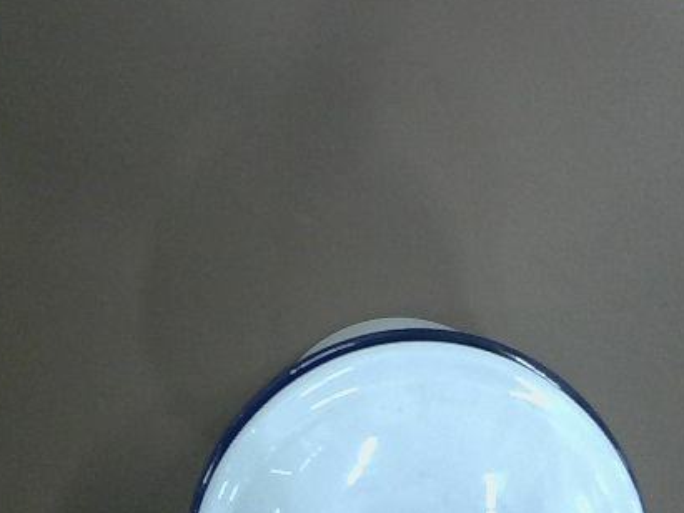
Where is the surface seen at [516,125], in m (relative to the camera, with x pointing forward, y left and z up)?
(0.282, -0.065, 0.048)

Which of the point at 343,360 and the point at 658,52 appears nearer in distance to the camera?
the point at 343,360

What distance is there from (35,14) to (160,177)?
76 millimetres

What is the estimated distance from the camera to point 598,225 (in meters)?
0.282

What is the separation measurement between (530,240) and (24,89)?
194 millimetres

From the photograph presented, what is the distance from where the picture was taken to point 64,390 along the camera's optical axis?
0.287 meters

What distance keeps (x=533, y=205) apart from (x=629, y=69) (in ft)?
0.206

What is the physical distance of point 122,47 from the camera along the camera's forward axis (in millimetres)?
284

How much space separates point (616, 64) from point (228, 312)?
0.170 m

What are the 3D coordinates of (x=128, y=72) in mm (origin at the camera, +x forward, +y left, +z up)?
(284, 78, 68)

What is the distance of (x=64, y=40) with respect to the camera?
284 mm

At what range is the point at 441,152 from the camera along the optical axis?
11.12 inches

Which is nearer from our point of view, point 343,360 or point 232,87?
point 343,360

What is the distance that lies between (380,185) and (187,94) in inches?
3.09

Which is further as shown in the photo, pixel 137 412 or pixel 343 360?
pixel 137 412

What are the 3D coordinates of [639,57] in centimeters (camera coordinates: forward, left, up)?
(28.0, -11.1, 7.4)

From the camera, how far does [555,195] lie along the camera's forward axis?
282 mm

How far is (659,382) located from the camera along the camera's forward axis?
0.928 ft

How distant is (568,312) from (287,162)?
0.117 meters

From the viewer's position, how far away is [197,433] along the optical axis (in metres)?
0.286

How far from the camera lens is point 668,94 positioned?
280mm
